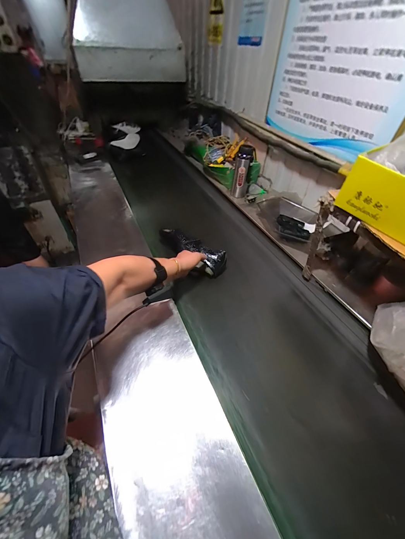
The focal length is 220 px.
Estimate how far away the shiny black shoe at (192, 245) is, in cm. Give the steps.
Edges: (160, 238), (225, 268)
Physical size parallel to the image plane ≈ 26.3 cm
Size in pixels = √((225 - 160)² + (268 - 238)²) = 72 px
Depth = focal length × physical size / size in pixels = 220 × 26.3 / 72 = 80.4 cm
